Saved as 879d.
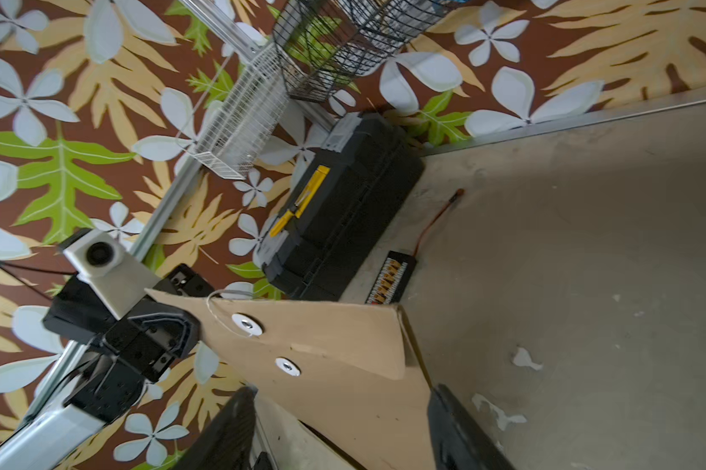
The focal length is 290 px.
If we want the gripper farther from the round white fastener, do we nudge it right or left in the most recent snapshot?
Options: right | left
right
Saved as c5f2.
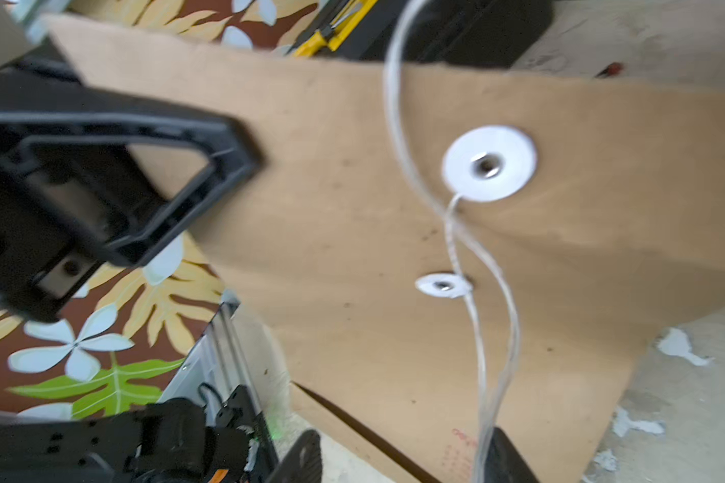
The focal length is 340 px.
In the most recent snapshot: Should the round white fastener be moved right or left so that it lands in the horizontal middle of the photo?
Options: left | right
left
